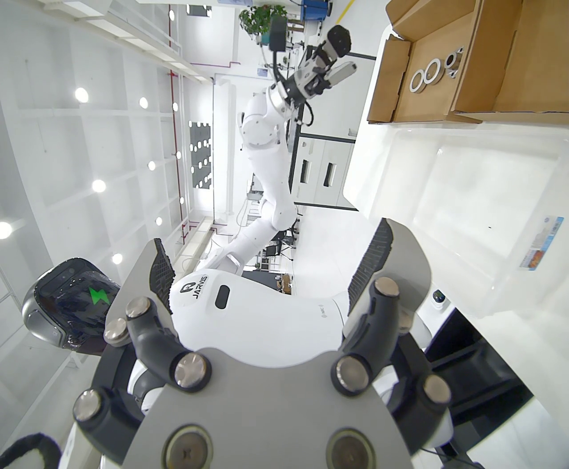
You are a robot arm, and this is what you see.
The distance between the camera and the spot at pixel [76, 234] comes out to 3.5 metres.
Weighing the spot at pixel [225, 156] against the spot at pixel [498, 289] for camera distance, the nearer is the spot at pixel [498, 289].
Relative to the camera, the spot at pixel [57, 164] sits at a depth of 3.1 metres.
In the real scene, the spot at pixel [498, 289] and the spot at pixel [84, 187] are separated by 4.9 metres, point to point.
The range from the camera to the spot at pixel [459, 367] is 0.4 metres.
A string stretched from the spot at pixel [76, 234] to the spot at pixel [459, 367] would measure 4.8 metres.
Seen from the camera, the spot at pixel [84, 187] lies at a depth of 3.6 metres.
